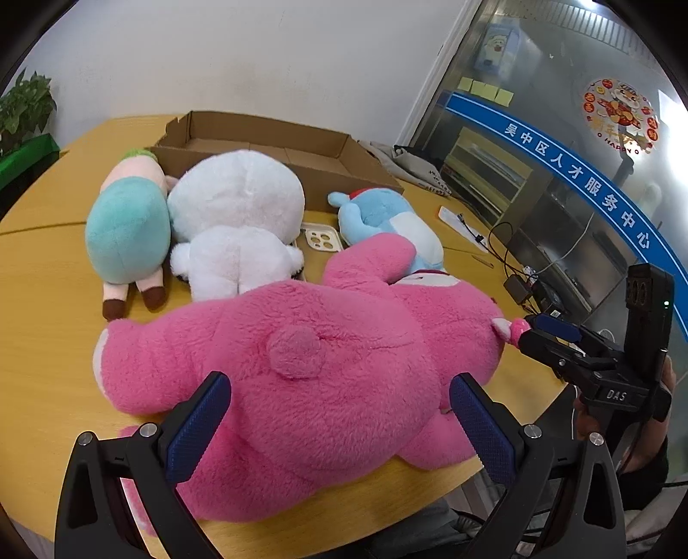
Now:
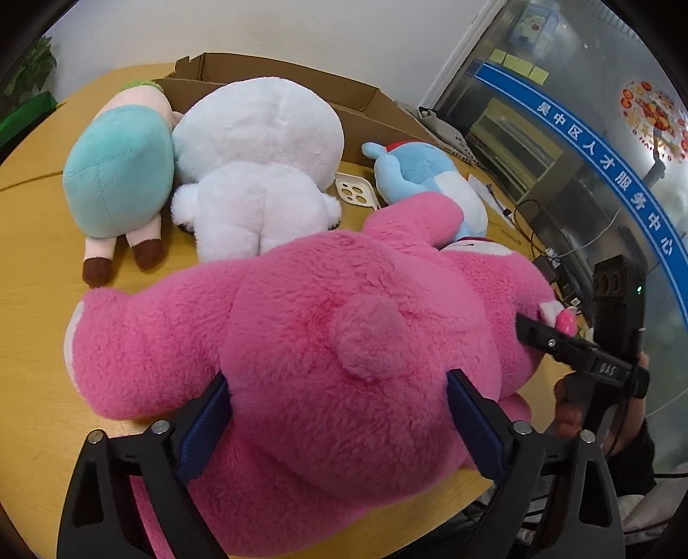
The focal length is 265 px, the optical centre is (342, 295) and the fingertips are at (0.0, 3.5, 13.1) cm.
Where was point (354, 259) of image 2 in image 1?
[293, 302]
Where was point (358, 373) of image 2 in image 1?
[281, 372]
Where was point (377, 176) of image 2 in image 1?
[340, 223]
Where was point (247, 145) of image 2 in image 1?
[224, 214]
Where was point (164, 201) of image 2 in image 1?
[164, 257]
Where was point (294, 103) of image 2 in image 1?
[257, 176]
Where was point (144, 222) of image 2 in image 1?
[150, 273]
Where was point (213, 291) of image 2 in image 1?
[201, 323]
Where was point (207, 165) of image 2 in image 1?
[195, 229]
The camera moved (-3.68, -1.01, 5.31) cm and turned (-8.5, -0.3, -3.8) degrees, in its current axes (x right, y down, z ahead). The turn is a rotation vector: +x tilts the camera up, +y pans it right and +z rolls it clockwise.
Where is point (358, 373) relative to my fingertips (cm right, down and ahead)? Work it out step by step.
In image 1: (281, 372)
Lens distortion: small
Corrected for the turn = (281, 372) rotated by (8.5, 0.3, 3.8) degrees = (281, 327)
Parallax in x = 281 - 358 = -77 px
Pixels from centre = 281 - 342 = -61 px
Depth = (focal length * move right - pixels from centre * move ahead) / parallax = (265 * (-3.68) - (-61) * 5.31) / (-77) = (-975.2 - (-323.91)) / (-77) = -651.29 / (-77) = 8.5 cm
Right of the camera = (x - centre x) * depth / focal length = (358 - 342) * 8.5 / 265 = 0.5 cm
Down from the camera = (y - centre y) * depth / focal length = (373 - 295) * 8.5 / 265 = 2.5 cm
From the fingertips = (right, down, depth) - fingertips = (0.5, 2.5, 8.5) - (0.0, 3.5, 13.1) = (0.5, -1.0, -4.6) cm
Between the fingers? no
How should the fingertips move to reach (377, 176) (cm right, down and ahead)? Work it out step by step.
In image 1: (340, 223)
Lens distortion: too large to triangulate
Estimated depth: about 30.4 cm
Right of the camera: about 4.4 cm
Down from the camera: about -14.9 cm
From the fingertips = (right, down, depth) - fingertips = (4.4, -14.9, 30.4) - (0.0, 3.5, 13.1) = (4.4, -18.4, 17.3) cm
Between the fingers? no
